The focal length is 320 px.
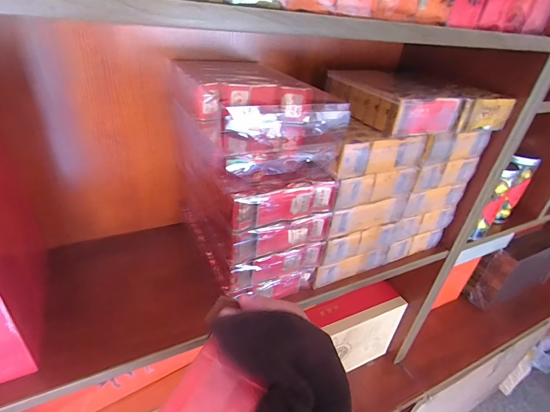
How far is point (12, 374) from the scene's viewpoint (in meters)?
0.395

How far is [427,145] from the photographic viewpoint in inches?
20.96

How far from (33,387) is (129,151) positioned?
0.376 meters

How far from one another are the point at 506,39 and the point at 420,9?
0.201 meters

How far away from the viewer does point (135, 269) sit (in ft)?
2.121

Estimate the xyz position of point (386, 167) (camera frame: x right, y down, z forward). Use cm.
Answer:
(17.8, -6.1, 51.3)

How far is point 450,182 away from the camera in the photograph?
632 millimetres

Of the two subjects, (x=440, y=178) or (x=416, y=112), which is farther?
(x=440, y=178)

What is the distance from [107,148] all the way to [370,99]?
18.06 inches

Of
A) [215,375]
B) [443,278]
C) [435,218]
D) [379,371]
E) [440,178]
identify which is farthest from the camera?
[379,371]

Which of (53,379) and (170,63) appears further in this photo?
(170,63)

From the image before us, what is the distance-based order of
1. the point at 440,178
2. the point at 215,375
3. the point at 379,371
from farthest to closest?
the point at 379,371 > the point at 440,178 > the point at 215,375

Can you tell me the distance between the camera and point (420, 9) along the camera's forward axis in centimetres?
38.2

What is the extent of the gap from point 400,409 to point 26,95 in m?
1.113

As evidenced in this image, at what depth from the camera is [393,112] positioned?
0.474 m

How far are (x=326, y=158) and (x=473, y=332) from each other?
3.926ft

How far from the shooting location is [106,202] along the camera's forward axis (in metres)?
0.621

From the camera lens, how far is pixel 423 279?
81.4 cm

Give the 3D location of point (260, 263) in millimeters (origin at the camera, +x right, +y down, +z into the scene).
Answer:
(-22, 87, 489)

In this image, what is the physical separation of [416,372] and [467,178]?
63.6 cm

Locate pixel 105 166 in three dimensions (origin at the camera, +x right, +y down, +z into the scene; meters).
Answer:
(-0.310, -0.073, 0.587)

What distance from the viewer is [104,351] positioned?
459 mm

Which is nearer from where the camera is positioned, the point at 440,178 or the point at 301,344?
the point at 301,344
